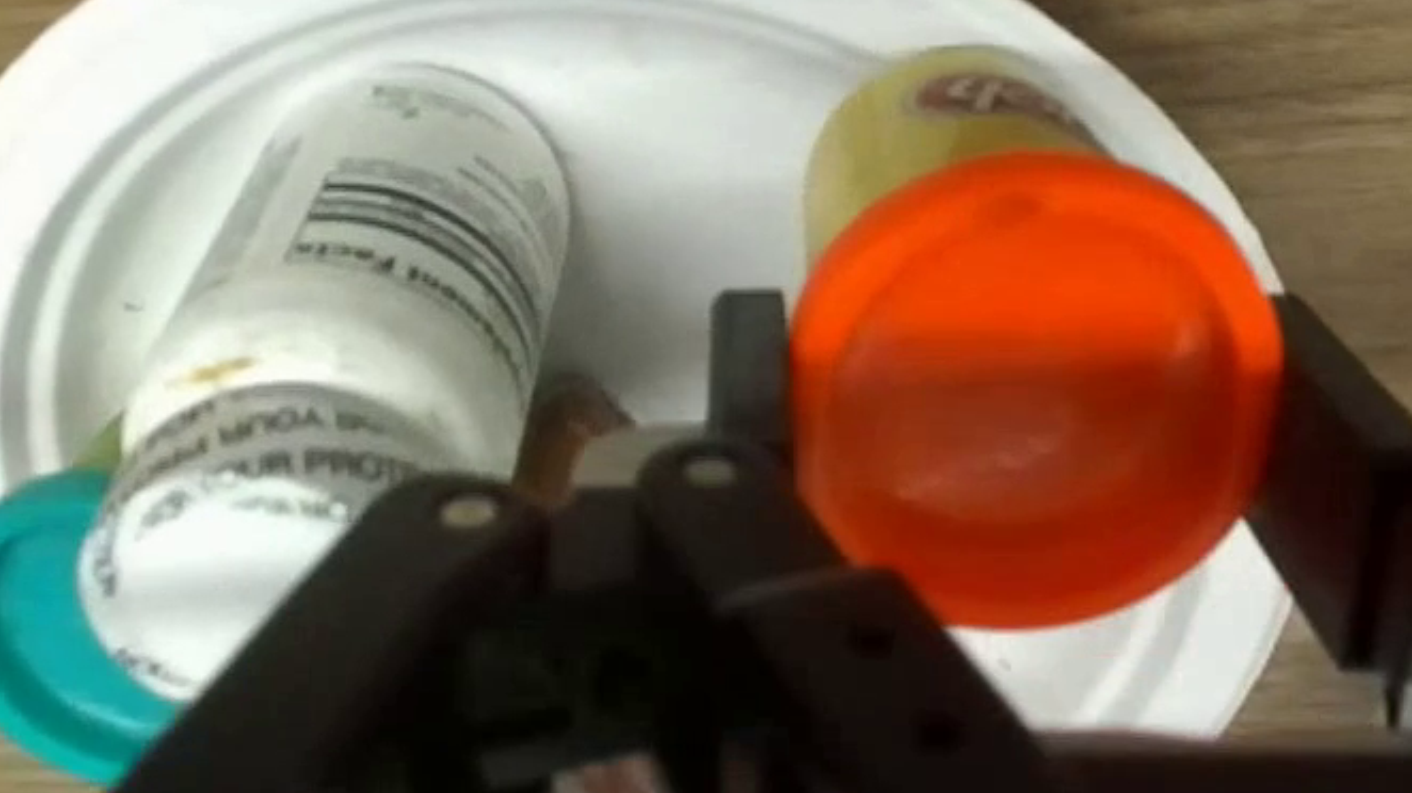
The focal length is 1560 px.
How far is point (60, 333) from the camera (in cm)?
24.4
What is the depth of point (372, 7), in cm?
20.6
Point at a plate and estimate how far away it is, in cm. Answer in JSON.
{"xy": [679, 7], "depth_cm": 20.3}
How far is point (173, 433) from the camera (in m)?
0.17
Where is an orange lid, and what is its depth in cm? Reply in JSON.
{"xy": [1037, 327], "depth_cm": 15.5}
